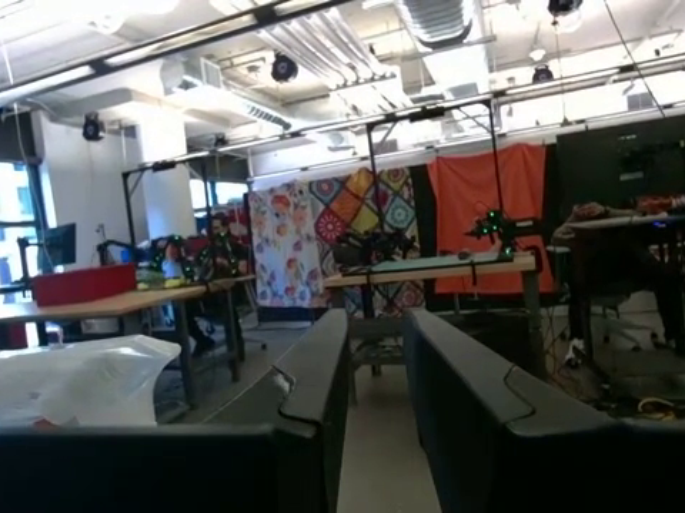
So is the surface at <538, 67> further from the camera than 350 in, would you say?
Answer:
no
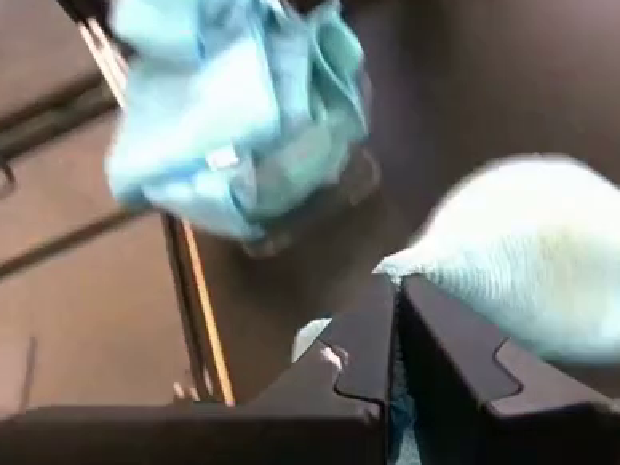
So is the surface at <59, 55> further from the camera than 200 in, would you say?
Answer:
no
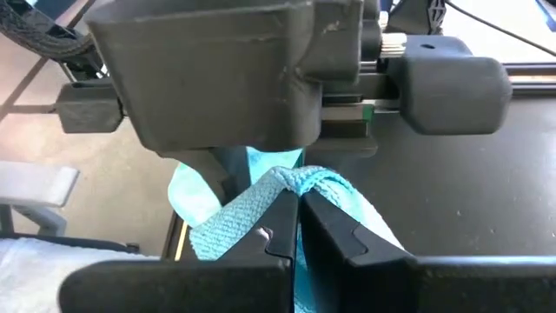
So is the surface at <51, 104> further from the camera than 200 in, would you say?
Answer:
no
